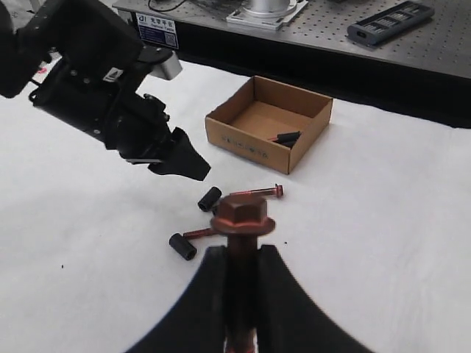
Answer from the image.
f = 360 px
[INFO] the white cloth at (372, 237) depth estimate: 45.2 centimeters.
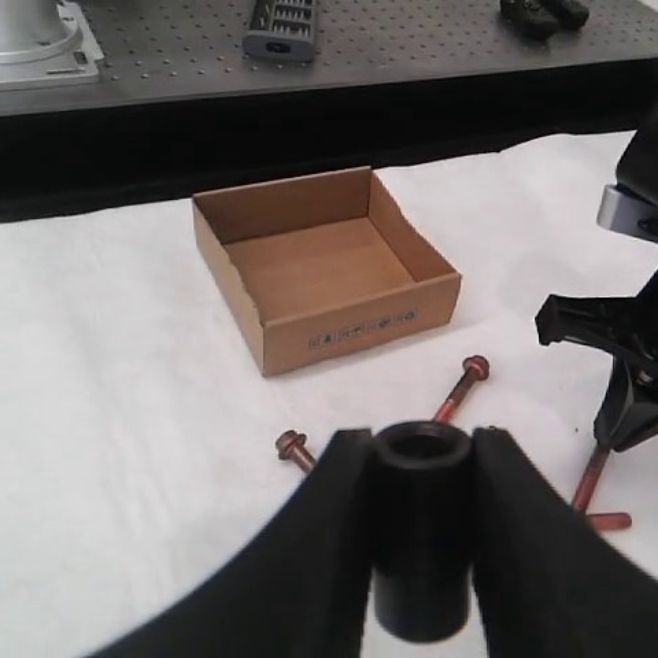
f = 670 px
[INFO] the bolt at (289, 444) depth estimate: 39.8 centimeters.
